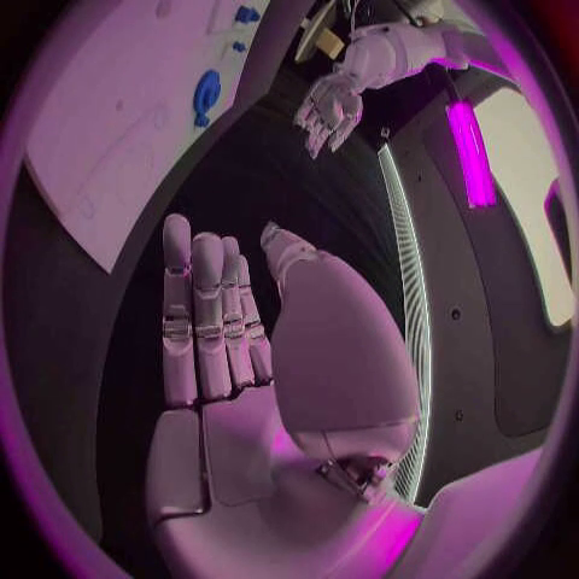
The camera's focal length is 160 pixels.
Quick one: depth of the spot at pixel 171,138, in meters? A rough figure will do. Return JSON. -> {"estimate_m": 0.16}
